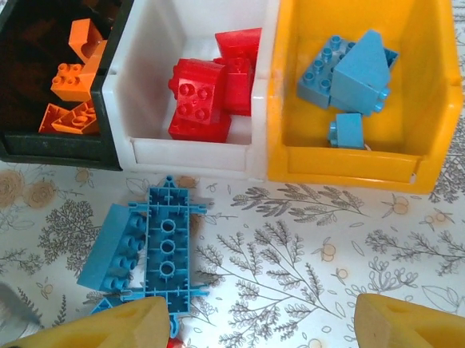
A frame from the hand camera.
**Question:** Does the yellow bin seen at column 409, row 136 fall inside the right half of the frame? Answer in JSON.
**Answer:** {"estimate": "yes"}

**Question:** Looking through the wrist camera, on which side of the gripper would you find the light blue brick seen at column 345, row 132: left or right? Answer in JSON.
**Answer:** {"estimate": "right"}

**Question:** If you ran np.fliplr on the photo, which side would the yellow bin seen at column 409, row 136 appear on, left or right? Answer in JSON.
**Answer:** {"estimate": "left"}

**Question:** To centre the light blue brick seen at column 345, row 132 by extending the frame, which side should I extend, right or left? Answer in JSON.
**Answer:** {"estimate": "right"}

